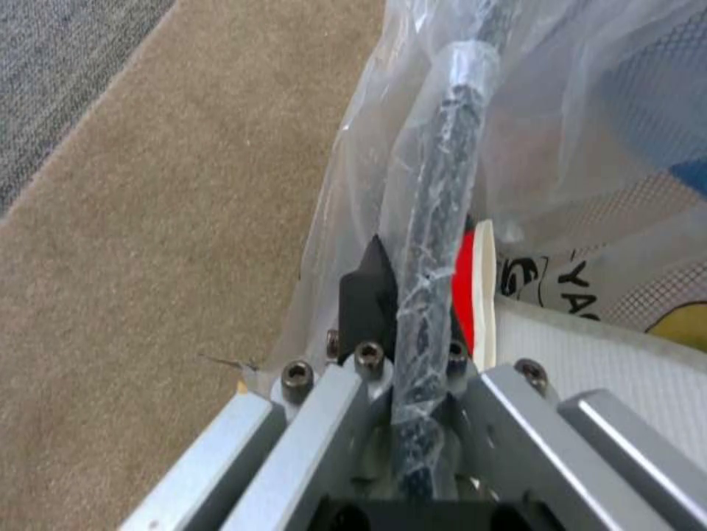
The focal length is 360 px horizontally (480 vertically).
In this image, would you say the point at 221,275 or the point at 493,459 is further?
the point at 221,275

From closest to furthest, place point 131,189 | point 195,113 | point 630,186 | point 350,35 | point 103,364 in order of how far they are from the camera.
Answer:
point 630,186, point 103,364, point 131,189, point 195,113, point 350,35

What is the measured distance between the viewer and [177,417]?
324mm

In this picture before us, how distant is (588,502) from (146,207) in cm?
39.4

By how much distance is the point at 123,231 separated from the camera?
34.9cm

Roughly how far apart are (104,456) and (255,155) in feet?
0.848

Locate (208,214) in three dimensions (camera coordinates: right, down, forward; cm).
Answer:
(-14.8, -3.9, 36.9)

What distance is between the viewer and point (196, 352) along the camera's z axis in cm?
33.8

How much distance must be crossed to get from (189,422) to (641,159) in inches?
14.25

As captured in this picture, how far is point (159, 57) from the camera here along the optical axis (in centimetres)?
42.0

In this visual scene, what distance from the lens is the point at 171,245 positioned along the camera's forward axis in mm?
354

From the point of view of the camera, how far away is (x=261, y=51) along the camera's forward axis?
462 mm

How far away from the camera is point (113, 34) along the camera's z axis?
0.461 metres

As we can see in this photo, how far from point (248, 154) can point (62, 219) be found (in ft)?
0.601

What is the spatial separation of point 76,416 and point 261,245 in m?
0.195

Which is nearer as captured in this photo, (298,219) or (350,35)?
(298,219)

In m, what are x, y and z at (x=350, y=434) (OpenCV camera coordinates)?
(-0.001, 0.030, 0.085)

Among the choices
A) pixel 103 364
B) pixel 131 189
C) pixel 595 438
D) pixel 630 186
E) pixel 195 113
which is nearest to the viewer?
pixel 595 438

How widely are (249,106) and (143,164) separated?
0.413 ft

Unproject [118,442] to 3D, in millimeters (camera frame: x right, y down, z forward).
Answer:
(-205, 116, 311)

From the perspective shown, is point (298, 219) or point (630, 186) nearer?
point (630, 186)

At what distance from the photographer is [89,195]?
13.85 inches

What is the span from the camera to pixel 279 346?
0.354 meters
